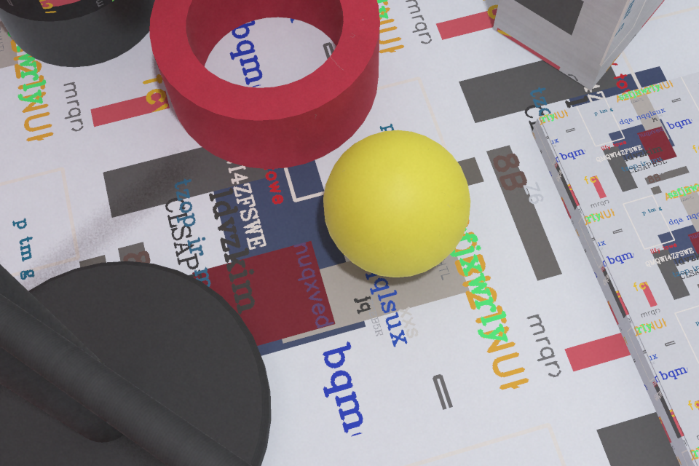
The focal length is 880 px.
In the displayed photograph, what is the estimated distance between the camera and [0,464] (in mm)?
378

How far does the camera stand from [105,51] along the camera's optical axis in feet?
1.535

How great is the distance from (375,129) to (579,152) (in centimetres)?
10.3

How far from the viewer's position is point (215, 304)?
40.5 cm

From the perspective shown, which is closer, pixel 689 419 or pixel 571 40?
pixel 689 419

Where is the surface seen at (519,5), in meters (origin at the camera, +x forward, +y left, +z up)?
(0.449, -0.086, 0.116)

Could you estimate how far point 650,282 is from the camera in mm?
404

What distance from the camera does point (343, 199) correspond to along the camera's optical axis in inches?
14.94

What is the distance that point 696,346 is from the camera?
392 millimetres

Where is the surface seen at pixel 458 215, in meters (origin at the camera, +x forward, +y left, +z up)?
(0.382, -0.047, 0.008)

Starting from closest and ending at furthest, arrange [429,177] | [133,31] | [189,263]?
[429,177]
[189,263]
[133,31]

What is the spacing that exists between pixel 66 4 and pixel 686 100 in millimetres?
309

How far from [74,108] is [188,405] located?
17.6 centimetres

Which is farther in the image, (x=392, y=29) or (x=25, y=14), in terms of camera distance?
(x=392, y=29)

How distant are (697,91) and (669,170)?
0.049 meters

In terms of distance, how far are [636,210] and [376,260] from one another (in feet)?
0.430

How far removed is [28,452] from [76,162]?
0.149 meters

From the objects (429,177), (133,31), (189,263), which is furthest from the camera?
(133,31)

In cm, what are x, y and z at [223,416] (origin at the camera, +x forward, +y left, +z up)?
(38.5, 5.5, -8.0)

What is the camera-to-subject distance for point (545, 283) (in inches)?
16.60

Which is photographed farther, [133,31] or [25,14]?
[133,31]

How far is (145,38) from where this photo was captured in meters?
0.480

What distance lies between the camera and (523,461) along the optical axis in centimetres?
38.9
